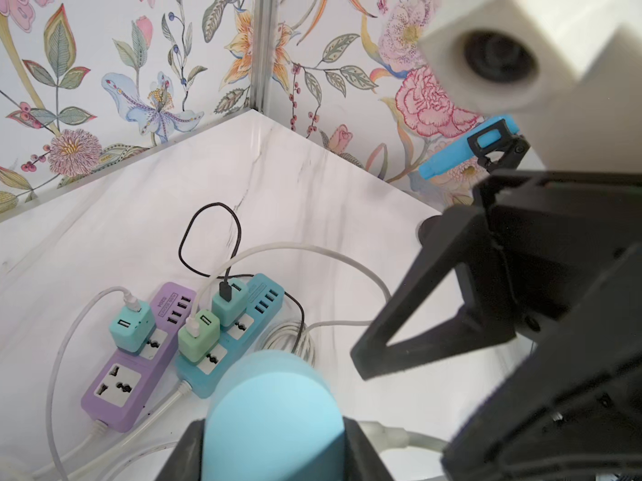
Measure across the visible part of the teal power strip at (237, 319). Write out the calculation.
Real size ≈ 15.6 cm
Edge pixels: (187, 382), (270, 279)
Size in pixels = √((270 - 187)² + (382 - 279)²) = 132 px
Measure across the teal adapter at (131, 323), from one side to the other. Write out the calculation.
Real size ≈ 3.7 cm
Edge pixels: (118, 314), (148, 335)
Size in pixels = √((148 - 118)² + (335 - 314)²) = 37 px
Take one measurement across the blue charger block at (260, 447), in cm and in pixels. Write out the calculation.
Real size ≈ 3.6 cm
Edge pixels: (202, 446), (343, 450)
Size in pixels = √((343 - 202)² + (450 - 446)²) = 141 px
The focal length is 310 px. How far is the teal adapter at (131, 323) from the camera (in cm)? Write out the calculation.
Depth = focal length × real size / size in pixels = 310 × 3.7 / 37 = 31.0 cm
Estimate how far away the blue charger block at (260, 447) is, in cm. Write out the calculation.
Depth = focal length × real size / size in pixels = 310 × 3.6 / 141 = 7.9 cm
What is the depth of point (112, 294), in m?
0.41
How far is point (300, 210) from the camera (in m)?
0.56
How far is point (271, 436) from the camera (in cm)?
7.6
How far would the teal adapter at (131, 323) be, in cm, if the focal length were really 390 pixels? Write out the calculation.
Depth = focal length × real size / size in pixels = 390 × 3.7 / 37 = 39.0 cm
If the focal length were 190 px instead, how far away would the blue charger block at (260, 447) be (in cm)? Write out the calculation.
Depth = focal length × real size / size in pixels = 190 × 3.6 / 141 = 4.9 cm
